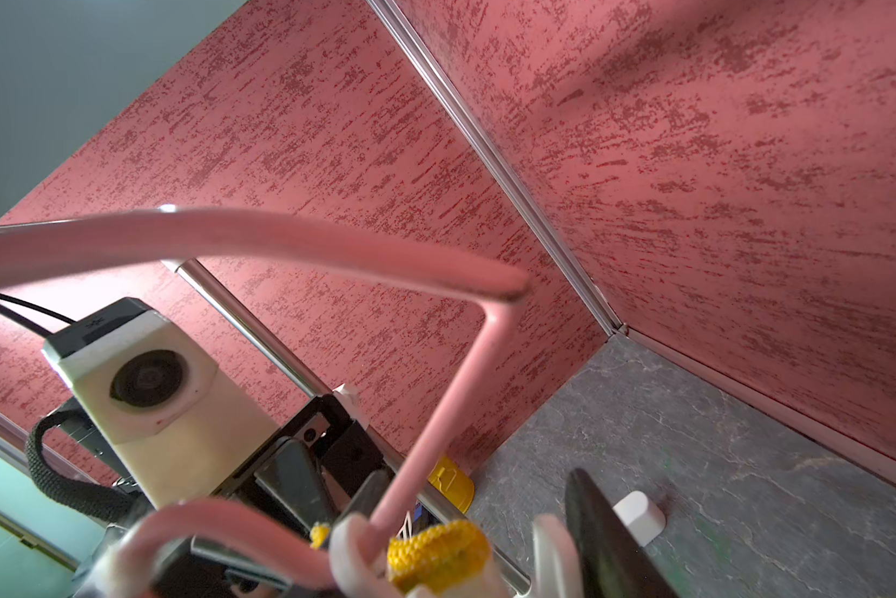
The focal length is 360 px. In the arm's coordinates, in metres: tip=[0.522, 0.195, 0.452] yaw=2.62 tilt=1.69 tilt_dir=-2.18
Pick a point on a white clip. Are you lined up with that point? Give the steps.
White clip: pixel (347, 553)
Spot straight below the gripper: (478, 492)
Gap right in the image: about -0.011 m
Gap up in the image: about -0.026 m
Image right, in the arm's axes = (cos(yaw), sin(yaw)) = (cos(2.62), sin(2.62)) = (-0.867, 0.498)
Image up, in the arm's axes = (-sin(yaw), cos(yaw)) = (-0.498, -0.867)
Move = gap right * image right + gap up * image up = -0.011 * (-0.867, 0.498) + (-0.026) * (-0.498, -0.867) = (0.022, 0.017) m
New position = tip + move = (0.522, 0.195) + (0.022, 0.017) = (0.544, 0.212) m
Length of the move = sqrt(0.022^2 + 0.017^2) = 0.028 m
Lined up (within 0.02 m)? 0.028 >= 0.02, so no
